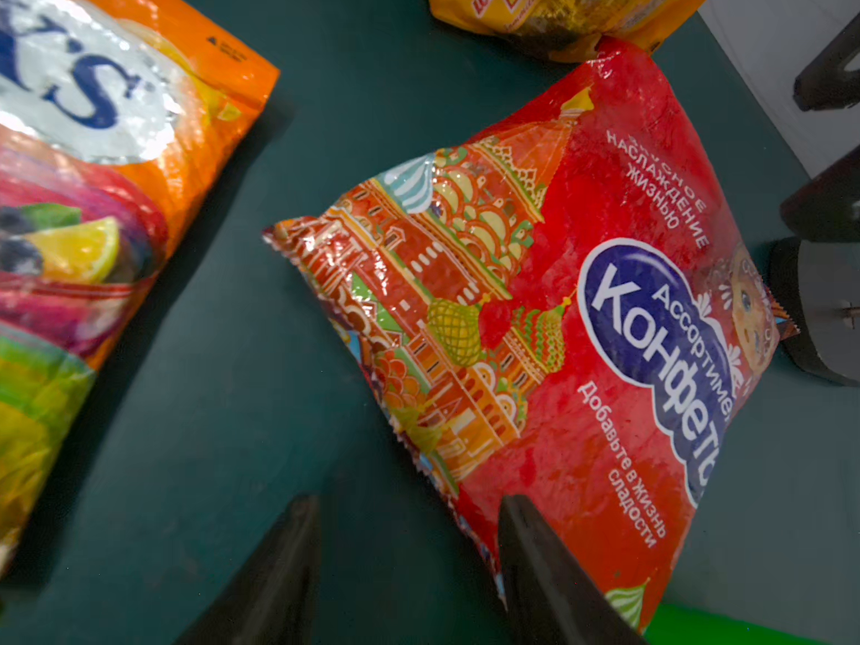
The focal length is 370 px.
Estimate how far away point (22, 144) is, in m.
0.089
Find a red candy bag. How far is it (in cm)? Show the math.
Location: (533, 277)
Edges: (459, 146), (681, 545)
Span in pixels = √((681 − 459)² + (545 − 146)²) = 457 px
Physical span ≈ 18.4 cm
Depth = focal length × physical span / span in pixels = 370 × 18.4 / 457 = 14.9 cm
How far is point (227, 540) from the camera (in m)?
0.123
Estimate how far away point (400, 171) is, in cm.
14.1
